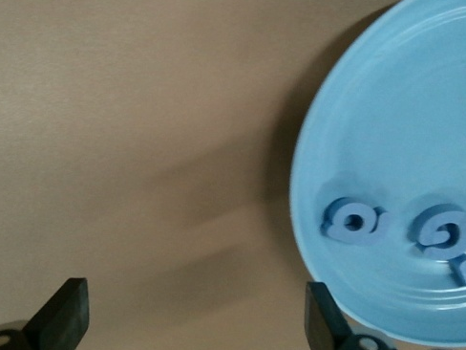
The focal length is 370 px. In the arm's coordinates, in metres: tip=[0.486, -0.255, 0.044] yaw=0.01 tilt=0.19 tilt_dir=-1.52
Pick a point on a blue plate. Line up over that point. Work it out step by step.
Blue plate: pixel (413, 125)
Going straight down, the gripper lands at: (201, 242)
Offset right in the image ≈ 0.113 m
Offset up in the image ≈ 0.067 m
Image right, in the arm's axes = (cos(yaw), sin(yaw)) = (cos(0.01), sin(0.01)) = (1.000, 0.010)
Image up, in the arm's axes = (-sin(yaw), cos(yaw)) = (-0.010, 1.000)
Move = offset right × image right + offset up × image up = 0.113 × (1.000, 0.010) + 0.067 × (-0.010, 1.000) = (0.112, 0.068) m
New position = tip + move = (0.486, -0.255) + (0.112, 0.068) = (0.598, -0.187) m
Length of the move = √(0.112² + 0.068²) = 0.131 m
Lined up already (within 0.02 m)? 0.131 ≥ 0.02, so no
